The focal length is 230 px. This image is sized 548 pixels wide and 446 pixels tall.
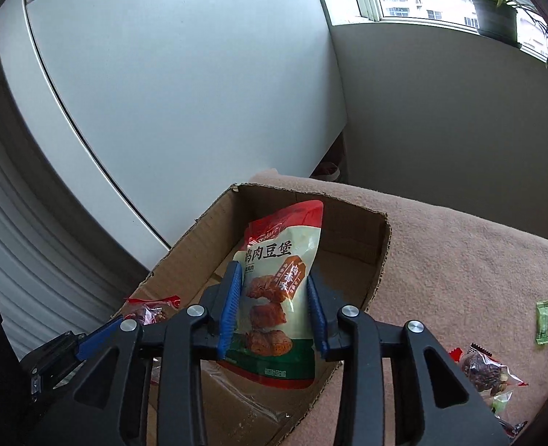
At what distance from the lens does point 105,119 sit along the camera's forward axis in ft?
0.52

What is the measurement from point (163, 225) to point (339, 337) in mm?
245

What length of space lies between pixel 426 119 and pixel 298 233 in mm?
620

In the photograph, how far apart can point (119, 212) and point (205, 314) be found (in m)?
0.18

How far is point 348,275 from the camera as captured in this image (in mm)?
194

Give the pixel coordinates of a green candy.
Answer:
[542, 322]

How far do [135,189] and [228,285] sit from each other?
185 millimetres

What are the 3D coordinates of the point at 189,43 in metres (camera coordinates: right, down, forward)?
(-0.103, -0.220, 0.197)

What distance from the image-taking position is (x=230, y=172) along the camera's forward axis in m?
0.32

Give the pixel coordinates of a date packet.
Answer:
(486, 373)

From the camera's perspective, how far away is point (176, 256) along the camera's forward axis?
201 millimetres

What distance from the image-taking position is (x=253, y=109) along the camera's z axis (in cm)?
32.1

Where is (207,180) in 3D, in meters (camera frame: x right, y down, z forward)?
(-0.090, -0.058, 0.293)

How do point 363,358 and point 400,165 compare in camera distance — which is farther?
point 400,165

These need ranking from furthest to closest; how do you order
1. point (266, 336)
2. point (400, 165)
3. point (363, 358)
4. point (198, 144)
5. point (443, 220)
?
point (400, 165) > point (198, 144) > point (443, 220) > point (266, 336) > point (363, 358)

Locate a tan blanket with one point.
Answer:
(468, 254)

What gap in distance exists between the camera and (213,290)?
0.318 ft

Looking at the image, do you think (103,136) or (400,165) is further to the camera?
(400,165)

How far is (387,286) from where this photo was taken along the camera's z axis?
0.18 m

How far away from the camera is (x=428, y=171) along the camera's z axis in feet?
1.91
